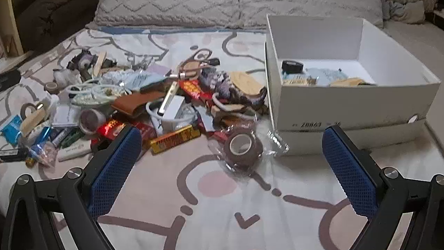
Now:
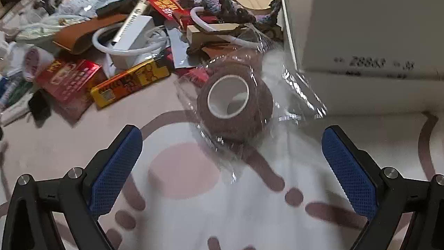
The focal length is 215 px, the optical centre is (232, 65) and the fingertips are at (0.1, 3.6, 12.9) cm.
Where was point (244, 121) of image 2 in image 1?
[250, 156]
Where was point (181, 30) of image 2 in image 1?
[206, 108]
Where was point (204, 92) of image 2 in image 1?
[227, 143]
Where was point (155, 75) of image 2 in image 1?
[192, 135]
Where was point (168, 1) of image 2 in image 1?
[193, 86]
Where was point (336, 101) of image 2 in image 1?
[296, 145]
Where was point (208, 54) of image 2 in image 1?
[225, 123]
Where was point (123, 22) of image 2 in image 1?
[163, 98]
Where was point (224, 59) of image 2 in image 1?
[236, 126]
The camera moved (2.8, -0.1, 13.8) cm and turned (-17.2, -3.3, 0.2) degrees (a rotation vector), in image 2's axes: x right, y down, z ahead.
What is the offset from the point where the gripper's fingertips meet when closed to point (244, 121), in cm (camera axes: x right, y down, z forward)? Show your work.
Same point in image 1: (250, 156)
Lens distortion: too large to triangulate
Depth by eye ≈ 12.0 cm
Right of the camera = (x − centre x) × depth / focal length = (244 − 232) × 12.0 / 215 = 0.7 cm
Down from the camera = (y − centre y) × depth / focal length = (121 − 65) × 12.0 / 215 = 3.1 cm
From the fingertips = (right, down, depth) − fingertips = (0.7, 3.1, 12.0) − (0.1, 3.6, 12.9) = (0.6, -0.5, -0.9) cm
Between the fingers? yes
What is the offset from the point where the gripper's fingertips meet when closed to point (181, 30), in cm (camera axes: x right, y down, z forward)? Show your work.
Same point in image 1: (206, 108)
Lens distortion: small
Without the rotation = (206, 108) rotated by (17.2, 3.3, -0.2) degrees = (219, 43)
Parallax in x = 219 − 181 = 38 px
Pixels from centre = 219 − 232 = -13 px
Depth = (focal length × move right − pixels from centre × move ahead) / parallax = (215 × 2.8 − (-13) × 13.8) / 38 = (602 − (-179.4)) / 38 = 781.4 / 38 = 20.6 cm
Right of the camera ≈ -5.1 cm
Down from the camera ≈ -3.5 cm
From the fingertips = (right, down, depth) − fingertips = (-5.1, -3.5, 20.6) − (0.1, 3.6, 12.9) = (-5.2, -7.1, 7.7) cm
Between the fingers? no
